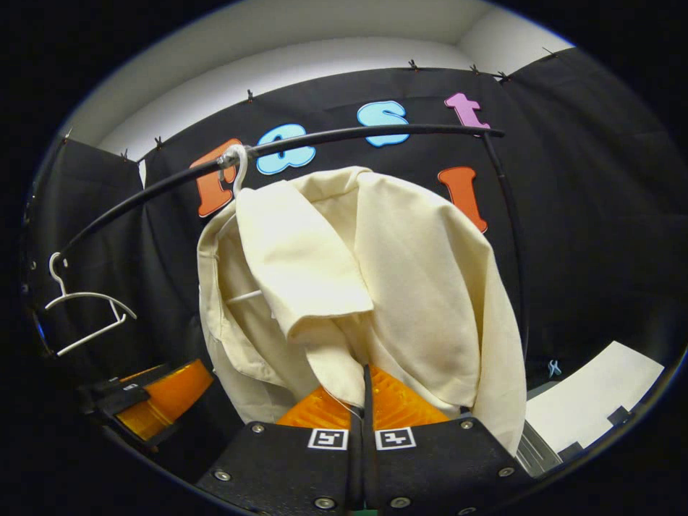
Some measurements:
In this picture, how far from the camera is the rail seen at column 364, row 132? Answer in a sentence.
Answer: Relative to the camera, the rail seen at column 364, row 132 sits at a depth of 26.3 centimetres.
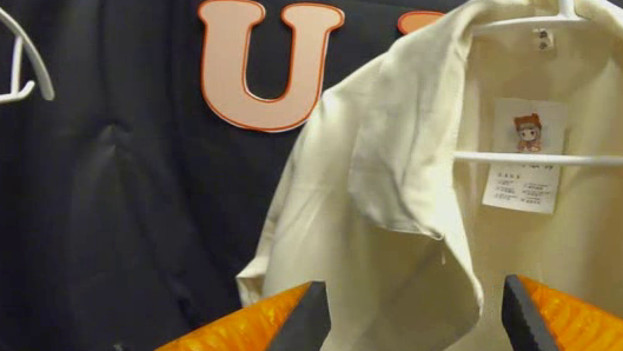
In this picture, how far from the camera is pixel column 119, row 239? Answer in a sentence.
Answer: Relative to the camera, pixel column 119, row 239 sits at a depth of 83.4 centimetres.
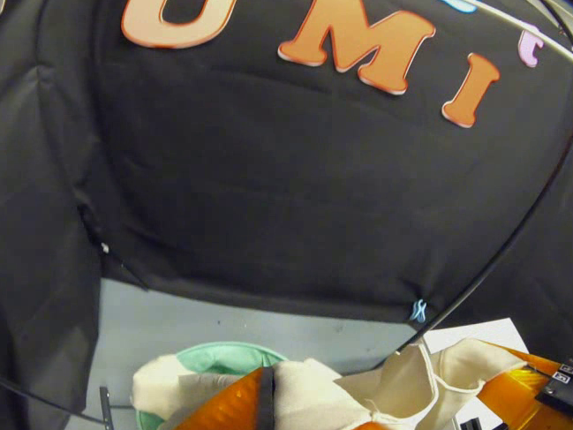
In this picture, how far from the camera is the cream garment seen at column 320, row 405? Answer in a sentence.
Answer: Relative to the camera, the cream garment seen at column 320, row 405 sits at a depth of 9.0 centimetres.
